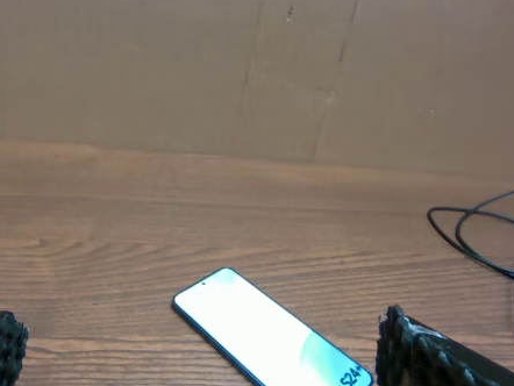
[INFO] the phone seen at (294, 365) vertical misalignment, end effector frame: down: 0.168 m
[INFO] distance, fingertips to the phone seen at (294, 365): 0.223 m
